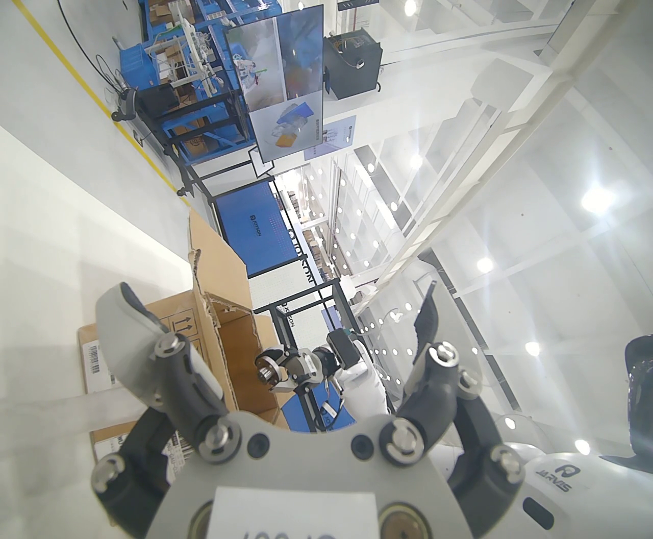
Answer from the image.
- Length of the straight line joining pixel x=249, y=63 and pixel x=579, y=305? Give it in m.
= 5.7
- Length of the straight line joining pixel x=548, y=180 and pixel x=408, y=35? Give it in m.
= 3.3
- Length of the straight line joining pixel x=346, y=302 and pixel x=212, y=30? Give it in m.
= 4.0
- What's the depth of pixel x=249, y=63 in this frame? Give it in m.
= 2.1
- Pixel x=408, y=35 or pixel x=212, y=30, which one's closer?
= pixel x=212, y=30
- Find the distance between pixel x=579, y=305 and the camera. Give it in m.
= 3.7
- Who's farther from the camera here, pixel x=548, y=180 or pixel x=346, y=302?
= pixel x=548, y=180
